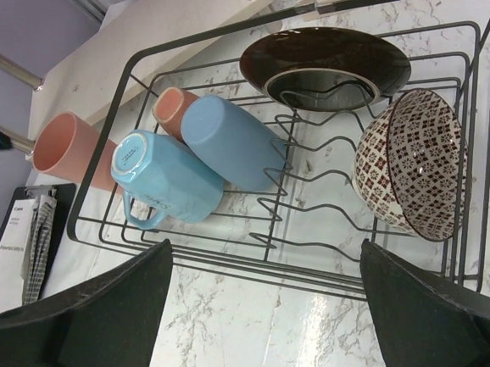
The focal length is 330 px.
Prompt: Working up from the photo's lower edge, would the pink mug located at (174, 101) be met sooner than the light-blue mug located at (158, 173)?
Response: no

Prompt: To grab the light-blue mug located at (158, 173), should the operator jog the gripper to the left or right, as seen in the camera image?
Response: left

